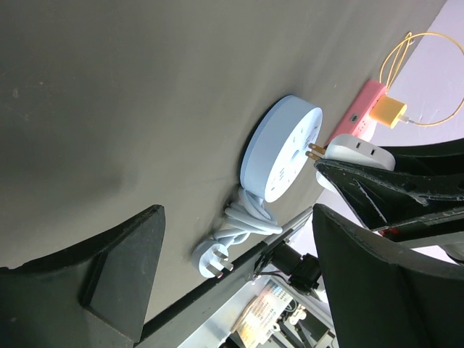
If the wrist camera were remounted upside down, on which side of the gripper would the white plug @ (355, 151) show up in its photos, left or right?
A) left B) right
A
In a left-right flipped copy of this image, is the yellow adapter @ (388, 111) to the left or right of the gripper?
A) left B) right
A
